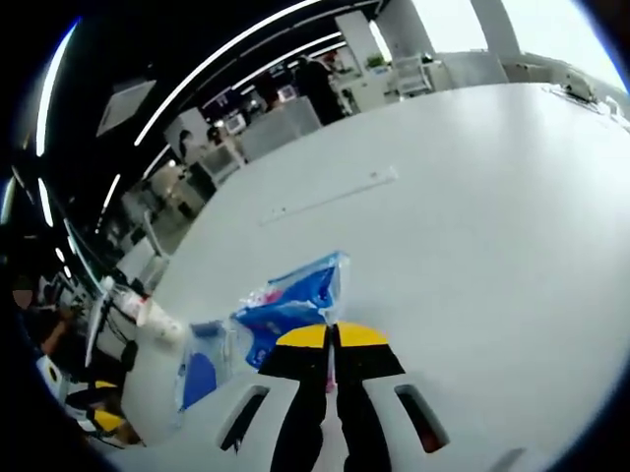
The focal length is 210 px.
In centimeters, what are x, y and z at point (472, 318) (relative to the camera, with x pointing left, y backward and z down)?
(-13.5, -14.4, 8.2)

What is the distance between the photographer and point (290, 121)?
0.91 metres

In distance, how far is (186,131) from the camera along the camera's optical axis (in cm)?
265.0

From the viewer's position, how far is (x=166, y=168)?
11.269ft

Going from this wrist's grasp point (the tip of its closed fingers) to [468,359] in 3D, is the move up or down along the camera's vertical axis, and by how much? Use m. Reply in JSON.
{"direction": "down", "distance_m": 0.056}

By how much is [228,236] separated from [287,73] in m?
3.16

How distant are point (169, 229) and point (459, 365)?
495.7cm

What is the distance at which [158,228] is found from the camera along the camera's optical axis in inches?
139.31

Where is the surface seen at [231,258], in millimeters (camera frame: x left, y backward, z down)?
(193, -399, 60)

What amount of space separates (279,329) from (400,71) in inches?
125.48

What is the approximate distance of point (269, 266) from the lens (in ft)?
1.07

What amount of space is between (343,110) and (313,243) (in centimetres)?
265.4

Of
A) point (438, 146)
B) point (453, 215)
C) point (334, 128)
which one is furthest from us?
point (334, 128)

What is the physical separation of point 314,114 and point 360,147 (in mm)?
533

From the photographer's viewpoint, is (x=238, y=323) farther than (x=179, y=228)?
No

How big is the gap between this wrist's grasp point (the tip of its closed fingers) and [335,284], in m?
0.02

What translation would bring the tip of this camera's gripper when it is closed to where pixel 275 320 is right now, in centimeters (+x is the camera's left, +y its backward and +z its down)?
(4.9, -1.7, 1.4)

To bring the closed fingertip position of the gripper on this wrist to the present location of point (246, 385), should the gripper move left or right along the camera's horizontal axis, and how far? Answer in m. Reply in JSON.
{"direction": "left", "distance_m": 0.037}

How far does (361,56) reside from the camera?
3.82 m

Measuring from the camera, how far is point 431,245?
0.22 metres

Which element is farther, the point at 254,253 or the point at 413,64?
the point at 413,64

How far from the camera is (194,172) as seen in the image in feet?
9.52

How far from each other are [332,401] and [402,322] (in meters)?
0.10

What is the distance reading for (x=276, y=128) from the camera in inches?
36.73

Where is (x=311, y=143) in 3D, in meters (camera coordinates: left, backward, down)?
(0.052, -0.746, -0.326)

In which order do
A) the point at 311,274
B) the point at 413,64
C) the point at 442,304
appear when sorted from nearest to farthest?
the point at 311,274
the point at 442,304
the point at 413,64

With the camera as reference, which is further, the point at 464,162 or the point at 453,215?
the point at 464,162
